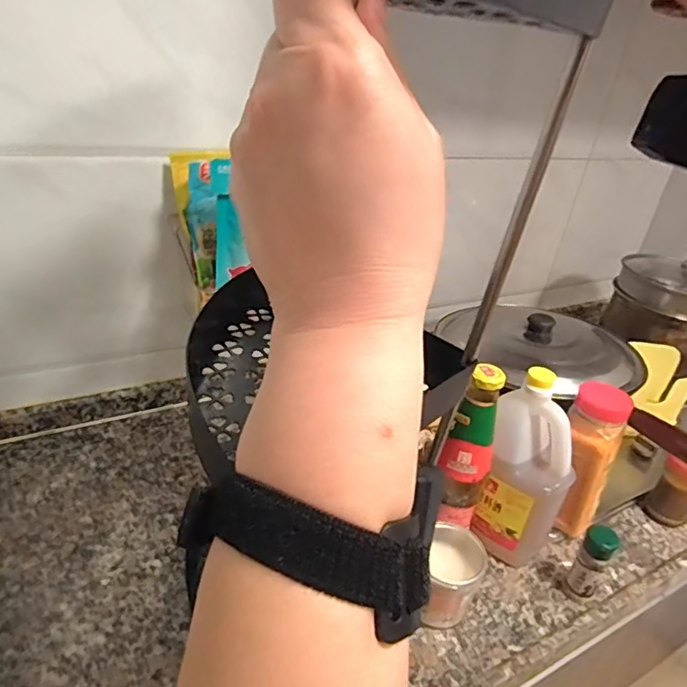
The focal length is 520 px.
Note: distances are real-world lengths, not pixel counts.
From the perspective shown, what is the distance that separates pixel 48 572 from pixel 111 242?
0.431 meters

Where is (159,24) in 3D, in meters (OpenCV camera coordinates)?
(-0.220, -0.380, 0.624)

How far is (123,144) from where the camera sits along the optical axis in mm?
674

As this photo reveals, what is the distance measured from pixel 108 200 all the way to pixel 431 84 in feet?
1.979

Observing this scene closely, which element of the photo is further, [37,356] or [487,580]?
[37,356]

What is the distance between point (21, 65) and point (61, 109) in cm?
5.5

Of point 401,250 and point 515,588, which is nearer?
point 401,250

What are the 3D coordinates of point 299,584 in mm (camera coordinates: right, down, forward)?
(-12, 68, 145)

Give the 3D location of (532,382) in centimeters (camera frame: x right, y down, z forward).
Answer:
(21.8, 4.5, 60.0)

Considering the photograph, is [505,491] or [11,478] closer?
[505,491]

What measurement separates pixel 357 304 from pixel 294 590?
0.284 feet

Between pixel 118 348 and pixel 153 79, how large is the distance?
387 millimetres

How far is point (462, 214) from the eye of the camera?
1.034m

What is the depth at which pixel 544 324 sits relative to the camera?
2.799 ft

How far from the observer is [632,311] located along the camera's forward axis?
1033mm

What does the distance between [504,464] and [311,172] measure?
54.7cm

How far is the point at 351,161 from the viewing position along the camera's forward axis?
0.155 metres

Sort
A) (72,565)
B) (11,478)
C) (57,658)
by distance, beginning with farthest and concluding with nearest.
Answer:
(11,478), (72,565), (57,658)

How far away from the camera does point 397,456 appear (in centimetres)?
16.0

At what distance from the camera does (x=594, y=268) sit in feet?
4.373

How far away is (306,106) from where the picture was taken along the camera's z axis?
6.04 inches

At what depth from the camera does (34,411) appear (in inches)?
30.52

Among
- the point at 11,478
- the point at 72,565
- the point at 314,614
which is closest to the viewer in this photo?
the point at 314,614
